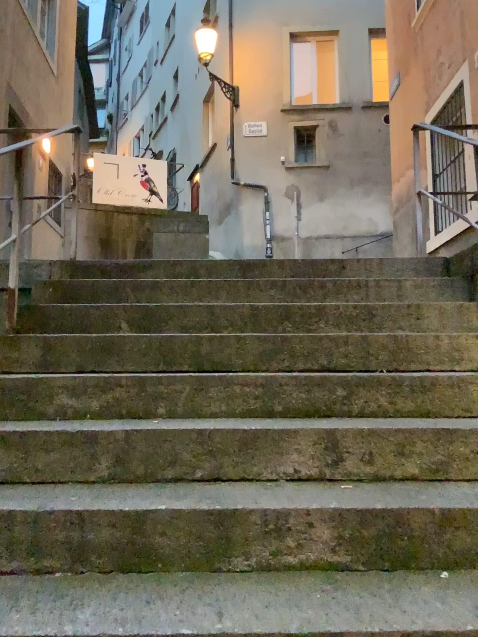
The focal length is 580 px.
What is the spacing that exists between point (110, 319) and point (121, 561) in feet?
5.02

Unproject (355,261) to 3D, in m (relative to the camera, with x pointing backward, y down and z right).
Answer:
(-3.38, -0.33, 0.68)

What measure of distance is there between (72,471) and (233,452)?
50 centimetres

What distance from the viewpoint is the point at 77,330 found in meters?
2.74

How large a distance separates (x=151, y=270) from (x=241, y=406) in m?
1.69

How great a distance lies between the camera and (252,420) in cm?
198

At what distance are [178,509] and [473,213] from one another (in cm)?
275

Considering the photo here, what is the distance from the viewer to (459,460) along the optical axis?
1811 millimetres

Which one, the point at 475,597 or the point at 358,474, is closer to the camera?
the point at 475,597

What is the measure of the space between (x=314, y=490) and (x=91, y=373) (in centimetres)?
110

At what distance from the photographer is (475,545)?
1.50 metres

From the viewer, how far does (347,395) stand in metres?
2.15

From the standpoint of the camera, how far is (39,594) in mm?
1358

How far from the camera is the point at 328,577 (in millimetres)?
1422

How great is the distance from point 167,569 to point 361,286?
2.07 metres

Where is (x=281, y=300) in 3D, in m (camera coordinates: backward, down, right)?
(-3.07, -0.10, 0.23)

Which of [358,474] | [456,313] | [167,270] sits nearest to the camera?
[358,474]

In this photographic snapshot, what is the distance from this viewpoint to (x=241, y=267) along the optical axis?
12.0 ft

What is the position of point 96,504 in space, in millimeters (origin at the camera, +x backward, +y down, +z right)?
(-1539, 490, -375)

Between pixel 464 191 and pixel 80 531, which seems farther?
pixel 464 191

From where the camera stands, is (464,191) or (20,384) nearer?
(20,384)

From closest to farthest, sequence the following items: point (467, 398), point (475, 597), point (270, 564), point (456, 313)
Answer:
point (475, 597)
point (270, 564)
point (467, 398)
point (456, 313)

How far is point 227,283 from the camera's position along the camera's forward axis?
11.0 ft
